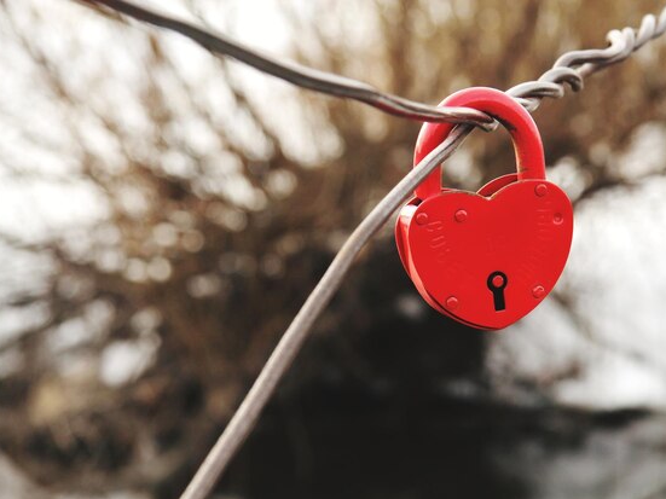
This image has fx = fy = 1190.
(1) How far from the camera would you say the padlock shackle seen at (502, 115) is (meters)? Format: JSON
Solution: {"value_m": 0.355}
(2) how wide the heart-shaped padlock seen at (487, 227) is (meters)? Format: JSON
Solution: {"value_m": 0.055}
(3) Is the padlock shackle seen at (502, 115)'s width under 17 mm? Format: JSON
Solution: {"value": false}
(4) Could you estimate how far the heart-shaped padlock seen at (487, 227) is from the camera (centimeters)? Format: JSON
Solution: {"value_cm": 38.0}
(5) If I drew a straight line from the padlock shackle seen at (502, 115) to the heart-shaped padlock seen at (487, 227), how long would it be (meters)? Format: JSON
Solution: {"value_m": 0.041}
